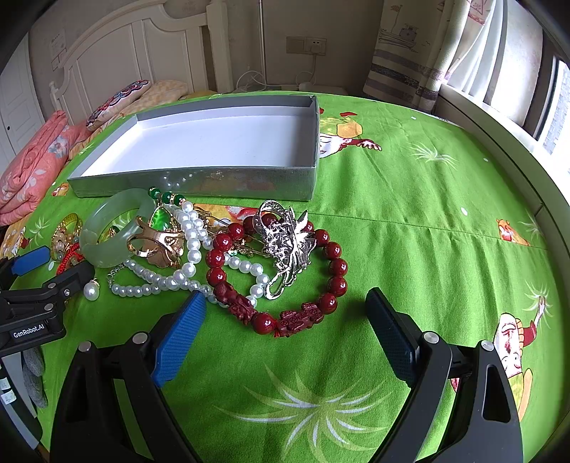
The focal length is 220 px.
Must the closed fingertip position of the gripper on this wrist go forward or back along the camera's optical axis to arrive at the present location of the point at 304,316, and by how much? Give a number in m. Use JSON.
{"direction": "back", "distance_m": 0.026}

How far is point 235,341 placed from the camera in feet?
0.346

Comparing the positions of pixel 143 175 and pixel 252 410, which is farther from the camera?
pixel 143 175

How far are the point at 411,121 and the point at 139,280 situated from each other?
1.322ft

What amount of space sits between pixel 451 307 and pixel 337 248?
8.9 cm

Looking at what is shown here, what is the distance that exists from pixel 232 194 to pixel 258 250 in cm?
5.5

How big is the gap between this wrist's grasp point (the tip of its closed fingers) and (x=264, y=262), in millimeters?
25

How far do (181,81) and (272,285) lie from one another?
3.864 feet

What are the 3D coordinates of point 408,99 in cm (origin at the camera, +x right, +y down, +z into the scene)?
(40.0, -44.9, 53.7)

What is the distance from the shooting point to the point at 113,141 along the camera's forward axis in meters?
0.227

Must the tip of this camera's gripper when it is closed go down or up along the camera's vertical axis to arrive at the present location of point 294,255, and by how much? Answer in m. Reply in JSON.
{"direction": "up", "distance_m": 0.025}

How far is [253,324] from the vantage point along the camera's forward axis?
9.9 cm

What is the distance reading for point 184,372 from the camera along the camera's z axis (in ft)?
0.305

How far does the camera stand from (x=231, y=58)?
2.466ft

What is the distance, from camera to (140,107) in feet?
2.082

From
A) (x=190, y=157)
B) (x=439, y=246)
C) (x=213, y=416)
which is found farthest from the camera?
(x=190, y=157)

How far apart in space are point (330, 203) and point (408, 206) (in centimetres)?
6.7

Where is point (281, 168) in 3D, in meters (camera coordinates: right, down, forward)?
(-0.004, -0.045, 0.142)

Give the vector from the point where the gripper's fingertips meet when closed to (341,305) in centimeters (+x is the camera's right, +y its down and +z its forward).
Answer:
(3.0, 0.3, -1.2)

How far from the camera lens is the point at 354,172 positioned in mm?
187

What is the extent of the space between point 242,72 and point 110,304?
108.8cm

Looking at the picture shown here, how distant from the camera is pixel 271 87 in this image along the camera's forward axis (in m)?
0.797

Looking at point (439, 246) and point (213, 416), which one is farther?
point (439, 246)

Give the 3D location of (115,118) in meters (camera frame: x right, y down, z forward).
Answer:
(-0.704, -0.482, 0.596)

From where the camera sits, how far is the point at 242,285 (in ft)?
0.412

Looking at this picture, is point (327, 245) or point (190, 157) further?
point (190, 157)

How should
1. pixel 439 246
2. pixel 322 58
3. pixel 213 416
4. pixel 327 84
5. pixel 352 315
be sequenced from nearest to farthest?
pixel 213 416, pixel 352 315, pixel 439 246, pixel 322 58, pixel 327 84
